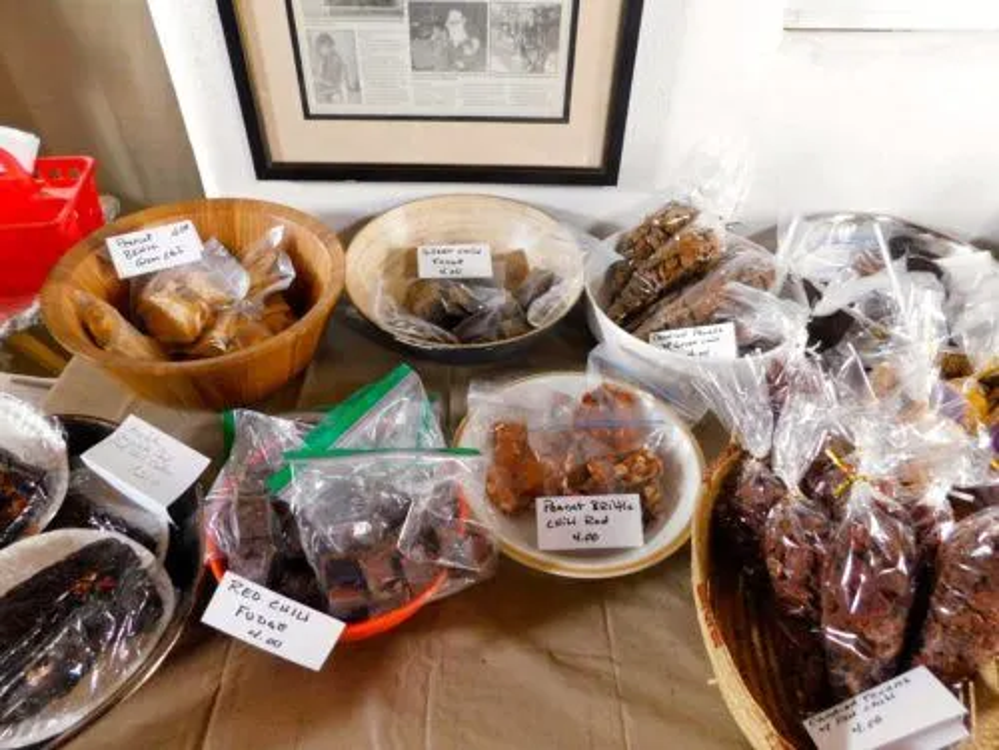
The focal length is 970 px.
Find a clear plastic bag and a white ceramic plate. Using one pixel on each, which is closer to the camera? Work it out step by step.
Clear plastic bag: pixel (798, 509), depth ≈ 74.4 cm
White ceramic plate: pixel (594, 559), depth ≈ 82.4 cm
Compare the depths: 74.4 < 82.4
Answer: clear plastic bag
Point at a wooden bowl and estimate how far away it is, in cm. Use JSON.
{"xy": [218, 371], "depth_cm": 83.2}
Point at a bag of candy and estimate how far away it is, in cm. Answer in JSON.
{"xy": [388, 527], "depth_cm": 79.1}
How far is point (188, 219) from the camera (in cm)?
96.7
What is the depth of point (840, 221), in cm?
104.9
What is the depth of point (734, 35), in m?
0.918
